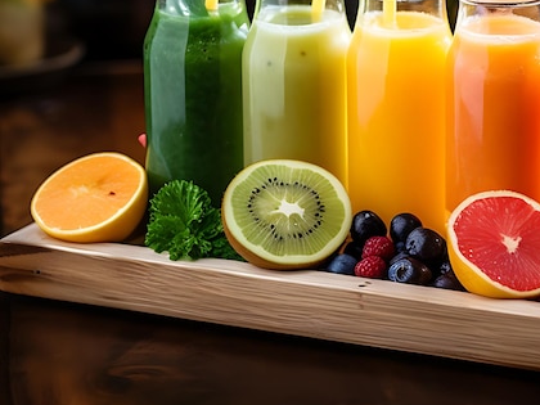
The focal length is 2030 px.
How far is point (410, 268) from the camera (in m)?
1.044
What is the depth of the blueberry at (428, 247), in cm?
105.9
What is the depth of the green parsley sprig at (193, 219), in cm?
109.5
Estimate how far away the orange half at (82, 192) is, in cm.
112.8
